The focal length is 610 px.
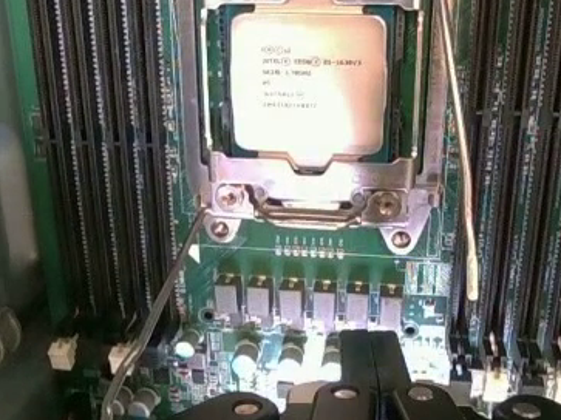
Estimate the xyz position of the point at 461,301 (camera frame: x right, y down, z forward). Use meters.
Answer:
(0.055, 0.028, 0.184)

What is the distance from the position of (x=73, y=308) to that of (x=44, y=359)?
23 millimetres

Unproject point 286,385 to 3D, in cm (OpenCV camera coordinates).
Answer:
(0.2, 5.9, 20.9)

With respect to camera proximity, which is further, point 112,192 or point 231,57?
point 112,192

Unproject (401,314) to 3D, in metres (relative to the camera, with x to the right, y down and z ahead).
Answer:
(0.037, 0.032, 0.188)

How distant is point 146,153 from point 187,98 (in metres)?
0.022

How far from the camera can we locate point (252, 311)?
0.637 ft

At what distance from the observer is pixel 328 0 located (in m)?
0.156

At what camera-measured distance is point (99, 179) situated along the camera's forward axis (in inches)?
7.52

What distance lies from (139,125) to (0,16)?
5.0 centimetres

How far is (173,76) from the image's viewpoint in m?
0.177

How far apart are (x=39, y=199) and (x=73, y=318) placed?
41 millimetres

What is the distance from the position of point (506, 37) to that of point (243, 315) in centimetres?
11.6

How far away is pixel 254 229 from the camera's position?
0.190m

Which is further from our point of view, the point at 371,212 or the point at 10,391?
the point at 10,391

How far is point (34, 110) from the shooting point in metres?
0.188

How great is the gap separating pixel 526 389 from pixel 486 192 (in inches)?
2.32

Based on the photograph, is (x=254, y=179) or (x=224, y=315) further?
(x=224, y=315)

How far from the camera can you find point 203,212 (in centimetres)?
18.5

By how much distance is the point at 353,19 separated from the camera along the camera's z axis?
15.5 cm

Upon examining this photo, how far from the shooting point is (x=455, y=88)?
0.529ft
